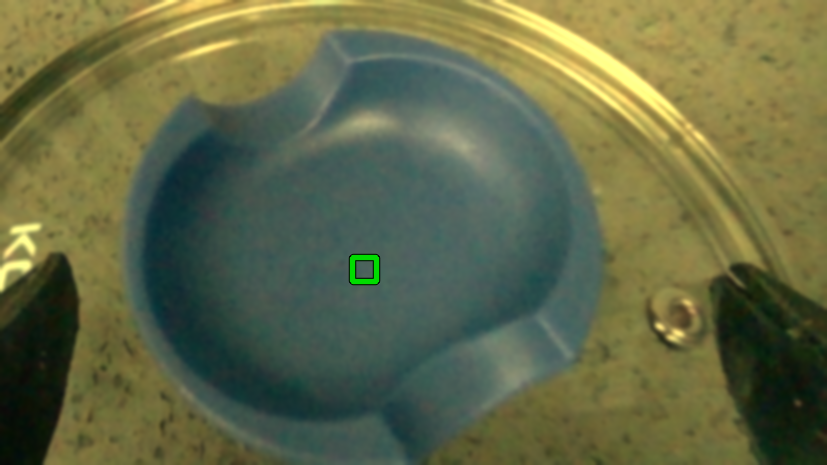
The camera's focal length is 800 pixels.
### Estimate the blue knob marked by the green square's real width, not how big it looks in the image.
Roughly 5.7 centimetres.

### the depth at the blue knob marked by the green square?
Roughly 10.1 centimetres.

